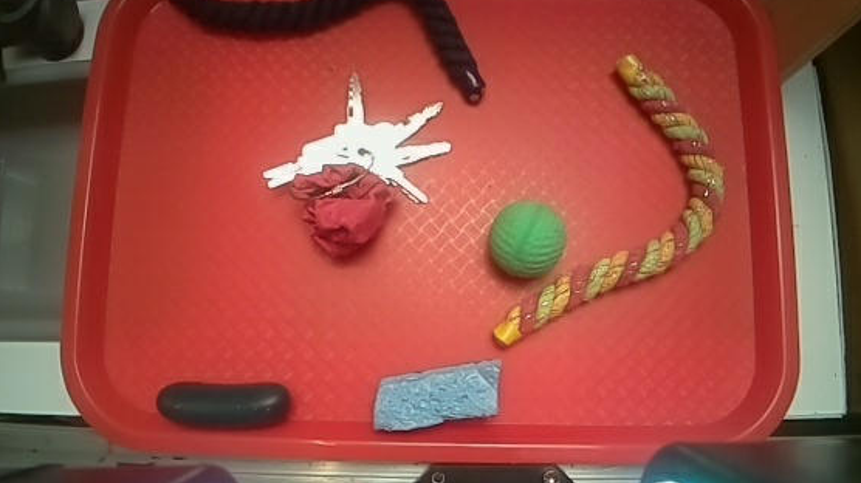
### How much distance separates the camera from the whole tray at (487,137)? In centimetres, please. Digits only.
30

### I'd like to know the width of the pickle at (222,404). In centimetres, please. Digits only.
2

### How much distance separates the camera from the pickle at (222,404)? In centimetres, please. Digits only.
26

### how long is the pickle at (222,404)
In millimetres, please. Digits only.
70

